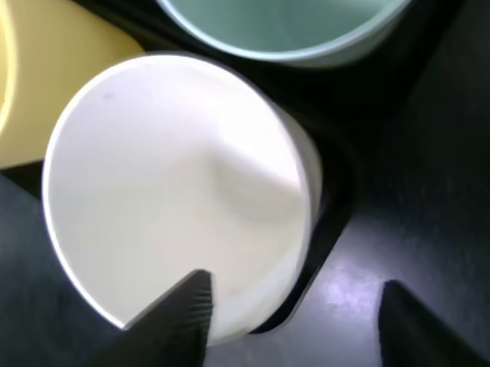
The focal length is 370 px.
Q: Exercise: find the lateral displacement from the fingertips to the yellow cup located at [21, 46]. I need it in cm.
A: 8.8 centimeters left
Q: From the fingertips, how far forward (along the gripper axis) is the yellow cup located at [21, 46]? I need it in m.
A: 0.044 meters
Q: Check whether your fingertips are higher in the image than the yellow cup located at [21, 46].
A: no
